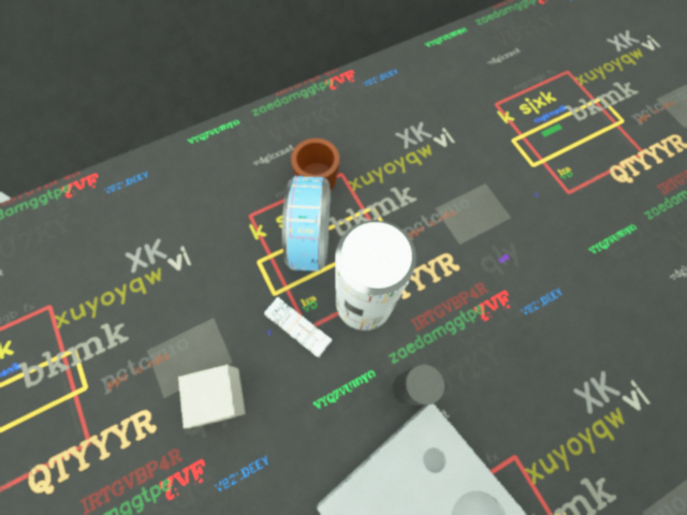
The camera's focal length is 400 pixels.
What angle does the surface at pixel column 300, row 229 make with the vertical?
59°
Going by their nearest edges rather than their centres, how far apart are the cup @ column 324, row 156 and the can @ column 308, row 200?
7mm
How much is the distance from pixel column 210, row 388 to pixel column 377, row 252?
178mm
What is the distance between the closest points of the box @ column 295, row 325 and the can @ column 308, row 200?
30mm
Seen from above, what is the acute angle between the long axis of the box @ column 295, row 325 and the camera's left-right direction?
38°
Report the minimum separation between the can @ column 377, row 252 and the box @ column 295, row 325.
21mm
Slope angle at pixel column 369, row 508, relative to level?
0°
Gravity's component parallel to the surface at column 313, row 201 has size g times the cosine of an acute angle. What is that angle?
88°
